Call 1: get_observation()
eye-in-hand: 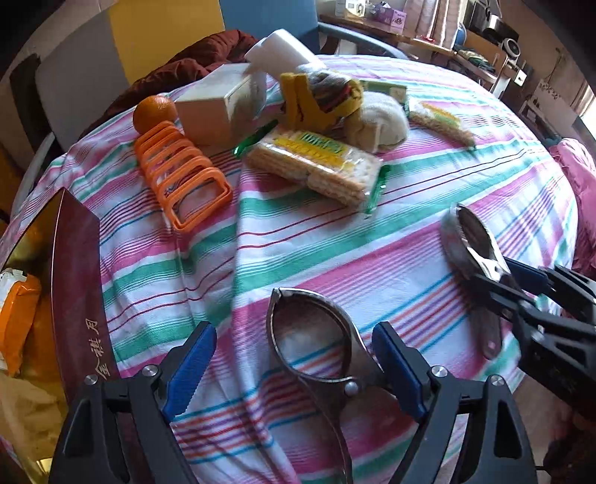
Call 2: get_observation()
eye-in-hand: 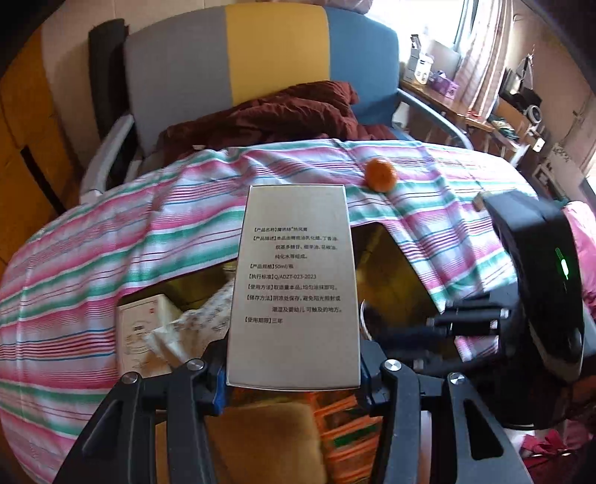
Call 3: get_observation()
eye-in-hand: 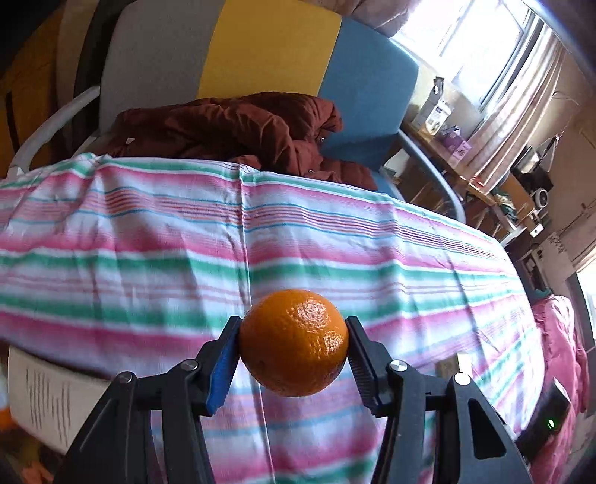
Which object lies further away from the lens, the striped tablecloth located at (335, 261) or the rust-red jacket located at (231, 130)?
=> the rust-red jacket
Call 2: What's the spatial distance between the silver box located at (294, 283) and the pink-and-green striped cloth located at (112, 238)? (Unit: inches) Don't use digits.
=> twelve inches
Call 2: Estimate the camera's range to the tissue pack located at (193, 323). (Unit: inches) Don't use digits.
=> six inches
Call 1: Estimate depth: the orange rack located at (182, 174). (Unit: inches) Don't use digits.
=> six inches
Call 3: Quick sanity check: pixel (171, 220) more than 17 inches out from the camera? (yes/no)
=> no
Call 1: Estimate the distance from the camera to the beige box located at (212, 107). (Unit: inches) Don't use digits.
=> six inches
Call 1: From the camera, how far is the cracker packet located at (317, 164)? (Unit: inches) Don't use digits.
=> six inches
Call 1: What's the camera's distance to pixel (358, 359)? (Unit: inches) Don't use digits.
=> four inches
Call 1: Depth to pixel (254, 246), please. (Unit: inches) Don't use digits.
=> five inches
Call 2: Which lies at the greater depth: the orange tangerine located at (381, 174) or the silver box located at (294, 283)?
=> the orange tangerine
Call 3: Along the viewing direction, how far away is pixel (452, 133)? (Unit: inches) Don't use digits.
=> thirty-six inches
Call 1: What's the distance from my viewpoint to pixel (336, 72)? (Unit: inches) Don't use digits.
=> five inches
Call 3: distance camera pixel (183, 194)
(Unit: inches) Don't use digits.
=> eight inches
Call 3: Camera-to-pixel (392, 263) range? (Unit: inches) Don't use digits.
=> ten inches
